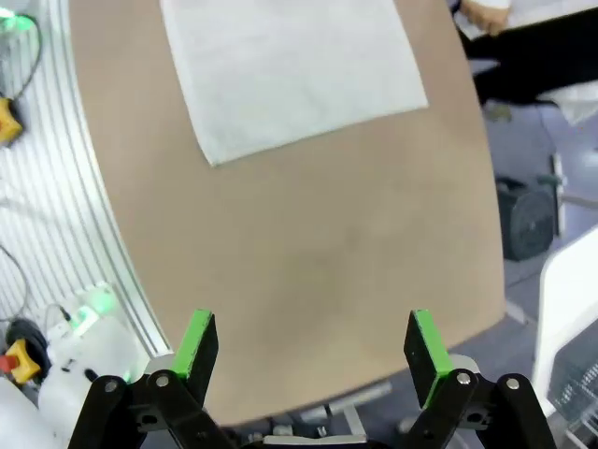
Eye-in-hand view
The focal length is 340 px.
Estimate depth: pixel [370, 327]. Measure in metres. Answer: 0.536
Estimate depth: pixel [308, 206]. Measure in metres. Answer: 0.477
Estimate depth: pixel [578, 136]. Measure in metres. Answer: 1.523
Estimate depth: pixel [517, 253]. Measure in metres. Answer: 1.108
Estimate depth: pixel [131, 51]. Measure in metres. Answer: 0.393
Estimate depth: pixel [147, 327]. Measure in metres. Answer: 0.621
